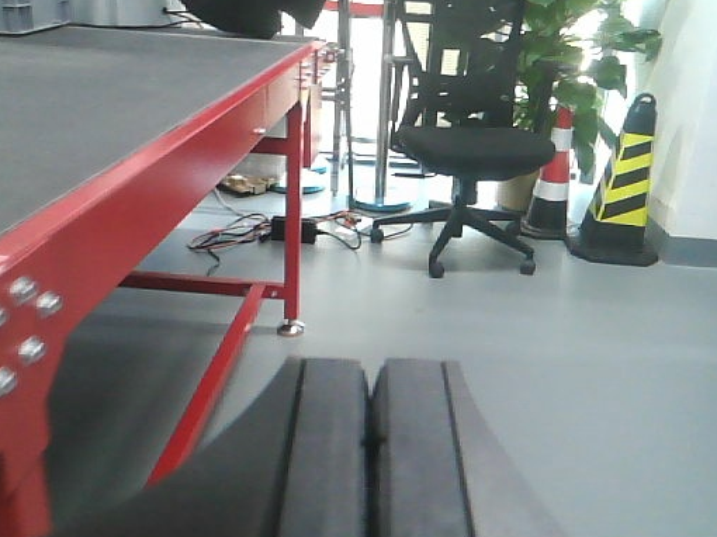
Between pixel (539, 106) and pixel (527, 80), what's the distance in m?
=> 0.23 m
closest to cam between pixel (21, 421) and pixel (527, 80)?
=> pixel (21, 421)
Compute the depth of pixel (599, 451) in camera coordinates. In m, please.
=> 1.58 m
Which one is more distant from the lens: pixel (539, 106) or pixel (347, 388)?
=> pixel (539, 106)
